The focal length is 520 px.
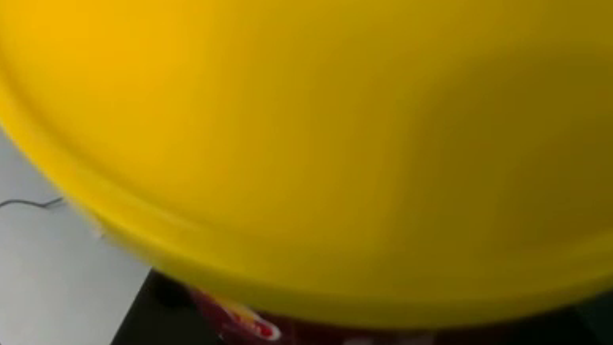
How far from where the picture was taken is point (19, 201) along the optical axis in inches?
55.53

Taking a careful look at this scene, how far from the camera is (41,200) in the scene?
1.406 m

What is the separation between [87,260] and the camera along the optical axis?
4.325 ft

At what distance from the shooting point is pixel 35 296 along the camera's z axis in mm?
1285

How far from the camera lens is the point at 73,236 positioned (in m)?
1.353

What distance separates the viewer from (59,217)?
4.532ft

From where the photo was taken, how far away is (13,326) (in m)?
1.254

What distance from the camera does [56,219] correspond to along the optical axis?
1380 mm
